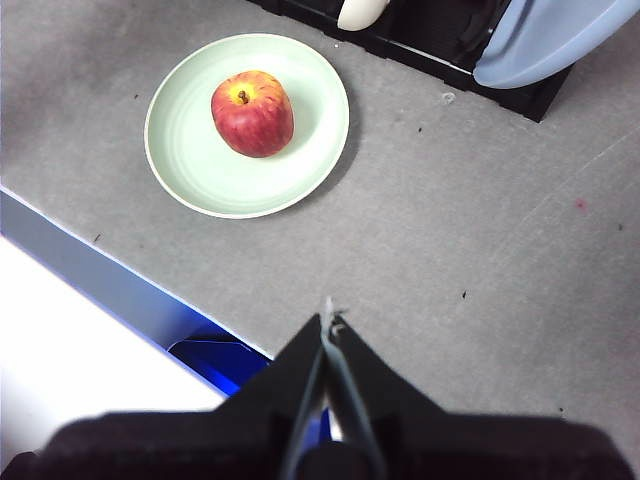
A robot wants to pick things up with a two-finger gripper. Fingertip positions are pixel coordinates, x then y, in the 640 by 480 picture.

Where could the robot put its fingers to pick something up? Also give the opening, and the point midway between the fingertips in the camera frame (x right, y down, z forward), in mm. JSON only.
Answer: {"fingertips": [[209, 137], [299, 97]], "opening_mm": 90, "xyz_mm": [-67, -110, 411]}

